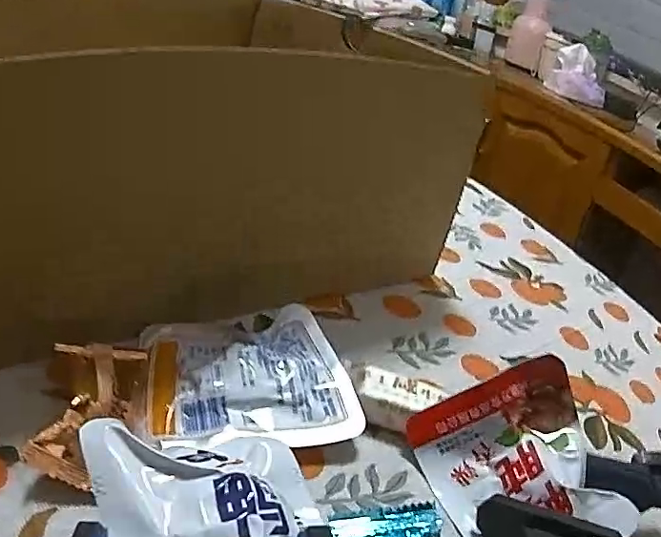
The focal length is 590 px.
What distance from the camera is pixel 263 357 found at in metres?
0.216

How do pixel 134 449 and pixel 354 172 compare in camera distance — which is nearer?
pixel 134 449

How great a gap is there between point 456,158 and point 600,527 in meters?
0.186

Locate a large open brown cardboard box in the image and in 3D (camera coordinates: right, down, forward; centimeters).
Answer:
(118, 186), at (-7.1, -3.0, 19.1)

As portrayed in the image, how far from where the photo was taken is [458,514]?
0.626 feet

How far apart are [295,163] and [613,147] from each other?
1261mm

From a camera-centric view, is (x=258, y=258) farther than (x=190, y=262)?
Yes

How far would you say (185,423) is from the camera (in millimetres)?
195

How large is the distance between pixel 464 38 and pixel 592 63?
490 mm

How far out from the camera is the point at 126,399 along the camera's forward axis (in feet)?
0.633

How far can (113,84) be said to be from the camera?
169mm

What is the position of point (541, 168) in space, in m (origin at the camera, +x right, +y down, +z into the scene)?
(0.541, -0.270, 1.421)

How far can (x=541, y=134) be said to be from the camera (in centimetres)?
140.7

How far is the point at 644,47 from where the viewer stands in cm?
154.2

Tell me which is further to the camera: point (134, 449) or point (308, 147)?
point (308, 147)

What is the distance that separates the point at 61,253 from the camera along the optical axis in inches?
7.51

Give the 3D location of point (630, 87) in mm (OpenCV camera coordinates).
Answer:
(910, -573, 1536)

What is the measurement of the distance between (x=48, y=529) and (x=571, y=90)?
1581 millimetres
